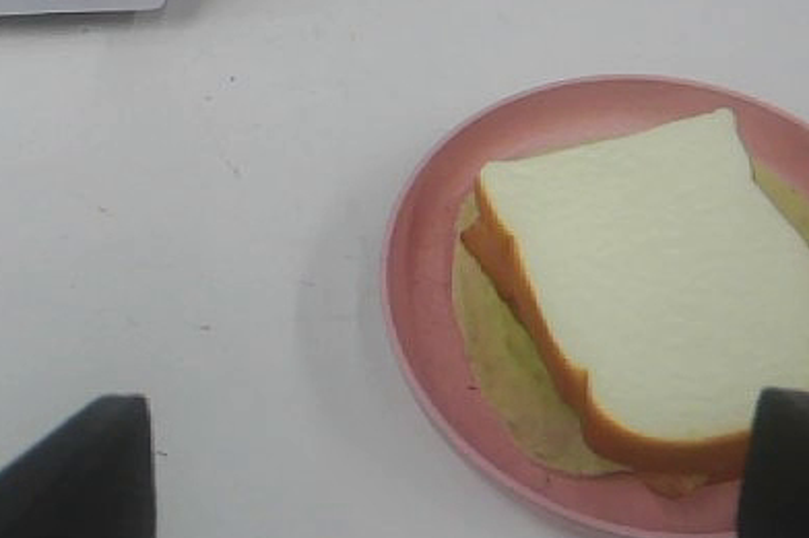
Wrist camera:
[request] Still short of the sandwich at (x=663, y=291) after the jaws advance 0.3 meters straight ahead? Reply YES or NO.
[reply] NO
[request] Left or right of the gripper: the sandwich at (x=663, y=291)?
[reply] right
